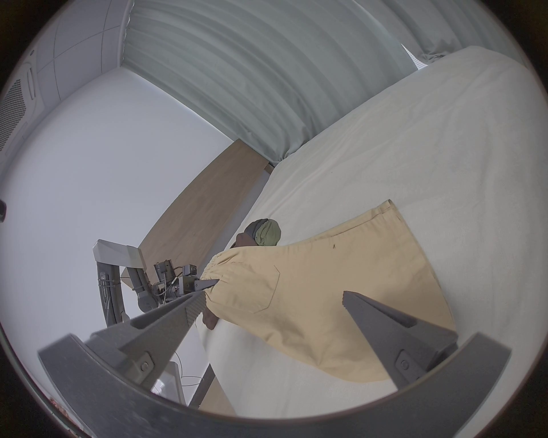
ok so the spot at pixel (351, 124) and the spot at pixel (299, 211), which one is further away from the camera in this shot
the spot at pixel (351, 124)
Please report the distance between the lens and the spot at pixel (351, 156). Report lengths in m.
0.452 meters
For this image, determine the depth of the spot at pixel (328, 304). Report lengths in m.
0.216 meters
How far would I have to move to get from the spot at pixel (299, 211) to the spot at pixel (403, 232) in a straight line, in m?
0.356 meters
